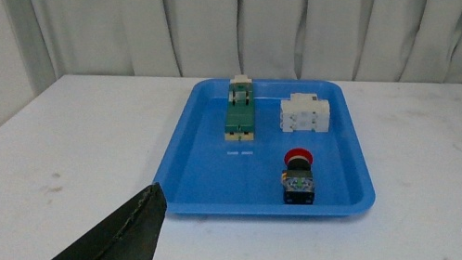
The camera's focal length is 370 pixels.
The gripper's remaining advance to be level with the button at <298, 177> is 27.1 cm.
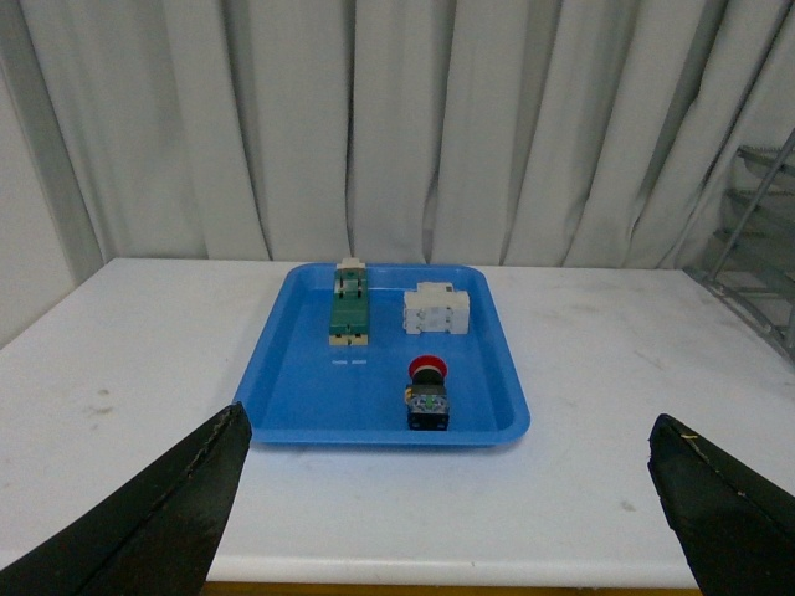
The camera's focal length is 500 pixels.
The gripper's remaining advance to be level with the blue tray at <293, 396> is 30.7 cm.
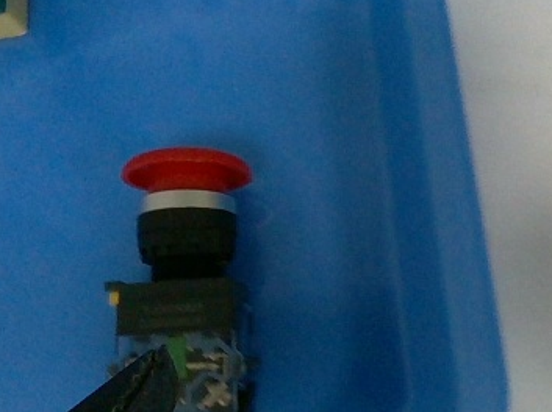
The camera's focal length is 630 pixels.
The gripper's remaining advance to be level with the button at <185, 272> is 6.6 cm.
